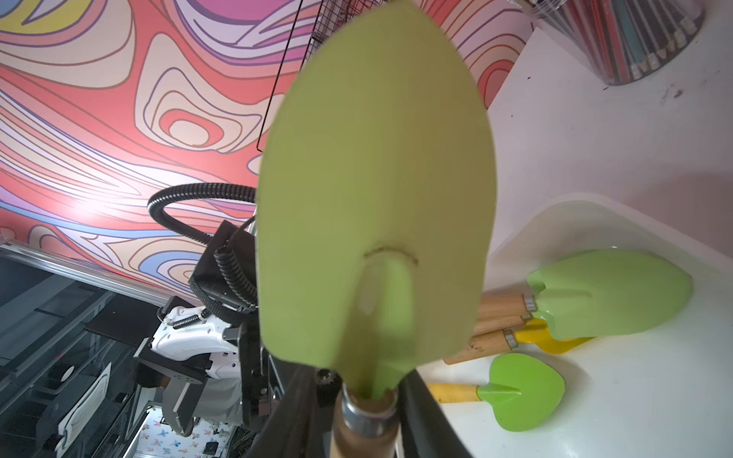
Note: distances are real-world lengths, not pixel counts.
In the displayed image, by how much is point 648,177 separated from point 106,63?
2.848 ft

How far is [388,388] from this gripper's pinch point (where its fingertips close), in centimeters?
2.3

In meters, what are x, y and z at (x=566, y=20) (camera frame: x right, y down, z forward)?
(0.227, -0.207, 0.272)

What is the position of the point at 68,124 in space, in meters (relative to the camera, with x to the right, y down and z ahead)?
(-0.610, -0.208, 0.546)

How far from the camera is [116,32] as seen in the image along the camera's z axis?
0.49 meters

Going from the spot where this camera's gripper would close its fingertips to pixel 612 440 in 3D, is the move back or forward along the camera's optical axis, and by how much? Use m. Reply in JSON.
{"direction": "forward", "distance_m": 0.115}

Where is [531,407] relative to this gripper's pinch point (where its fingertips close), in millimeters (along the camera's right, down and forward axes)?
(181, 120, 166)

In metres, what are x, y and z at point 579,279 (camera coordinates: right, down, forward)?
(0.223, 0.046, 0.253)

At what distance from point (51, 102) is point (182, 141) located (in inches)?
9.92

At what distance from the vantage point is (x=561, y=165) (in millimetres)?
345

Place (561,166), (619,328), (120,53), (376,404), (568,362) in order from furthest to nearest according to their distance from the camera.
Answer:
(120,53)
(561,166)
(568,362)
(619,328)
(376,404)

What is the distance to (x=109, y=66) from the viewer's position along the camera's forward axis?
0.51 meters

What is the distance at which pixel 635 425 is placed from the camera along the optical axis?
201mm

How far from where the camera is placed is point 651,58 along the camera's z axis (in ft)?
0.90

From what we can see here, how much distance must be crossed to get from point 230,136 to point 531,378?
25.83 inches

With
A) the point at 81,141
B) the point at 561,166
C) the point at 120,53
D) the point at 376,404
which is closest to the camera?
the point at 376,404

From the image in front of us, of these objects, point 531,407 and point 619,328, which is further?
point 531,407

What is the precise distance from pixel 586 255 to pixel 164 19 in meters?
0.76

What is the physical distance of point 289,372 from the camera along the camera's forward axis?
14.0 centimetres

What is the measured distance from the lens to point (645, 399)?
20.2 centimetres

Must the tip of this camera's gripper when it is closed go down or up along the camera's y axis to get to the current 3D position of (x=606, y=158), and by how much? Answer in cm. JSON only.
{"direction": "up", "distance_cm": 12.6}

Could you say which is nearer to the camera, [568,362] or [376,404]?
[376,404]

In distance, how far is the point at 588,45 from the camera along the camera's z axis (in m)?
0.29

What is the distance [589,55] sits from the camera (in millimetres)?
299

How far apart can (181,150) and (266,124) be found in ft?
0.67

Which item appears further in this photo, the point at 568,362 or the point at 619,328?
the point at 568,362
